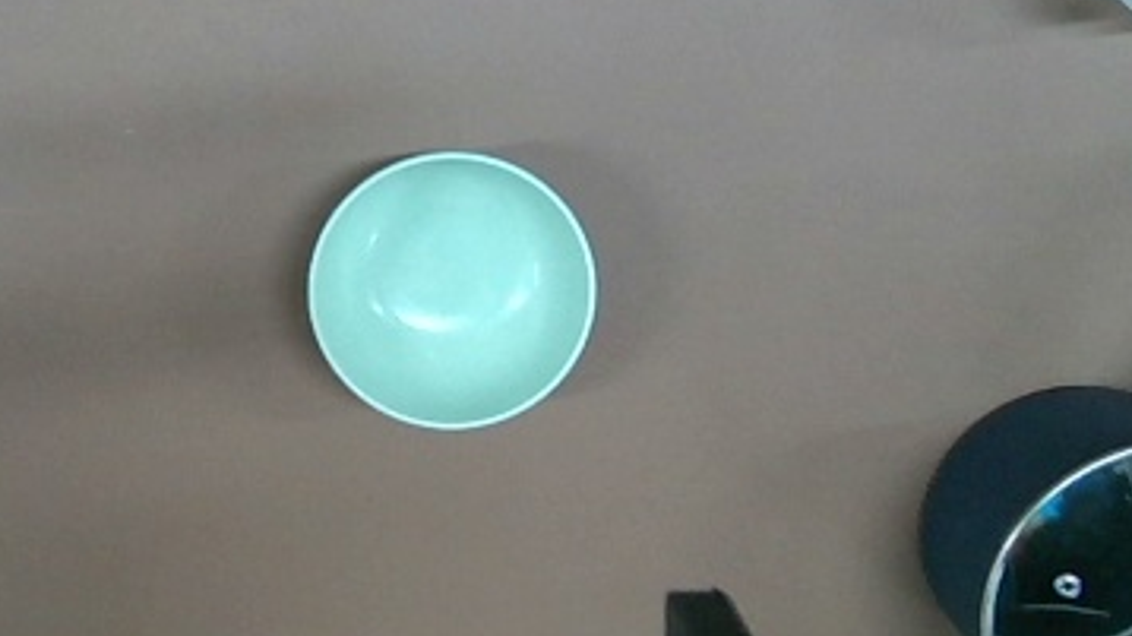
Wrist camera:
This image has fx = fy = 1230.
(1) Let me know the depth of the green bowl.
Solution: 24.7 inches
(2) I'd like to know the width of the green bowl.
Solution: 5.4 inches
